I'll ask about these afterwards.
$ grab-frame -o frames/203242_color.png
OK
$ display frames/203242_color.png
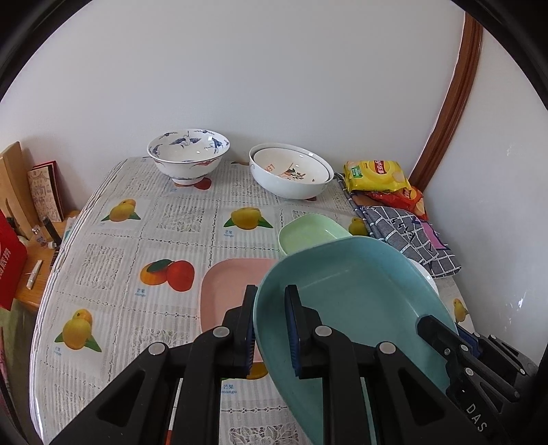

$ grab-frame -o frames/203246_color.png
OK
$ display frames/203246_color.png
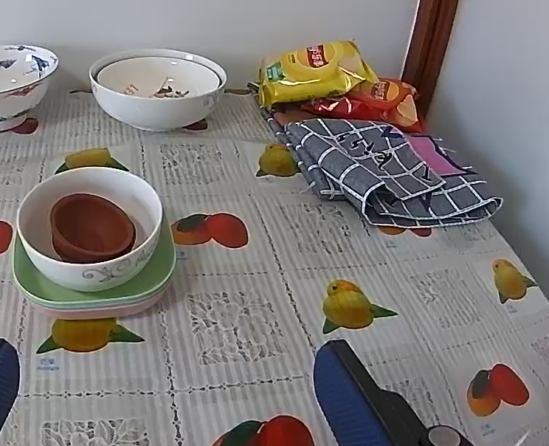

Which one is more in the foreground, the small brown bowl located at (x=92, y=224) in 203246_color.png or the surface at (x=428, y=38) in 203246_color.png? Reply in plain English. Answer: Should be the small brown bowl located at (x=92, y=224) in 203246_color.png.
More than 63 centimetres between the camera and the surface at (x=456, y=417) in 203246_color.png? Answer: no
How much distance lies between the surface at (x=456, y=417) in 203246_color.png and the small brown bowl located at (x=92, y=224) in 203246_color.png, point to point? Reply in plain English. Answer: Roughly 36.9 centimetres.
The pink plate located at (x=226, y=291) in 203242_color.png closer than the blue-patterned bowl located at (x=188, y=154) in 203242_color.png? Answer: yes
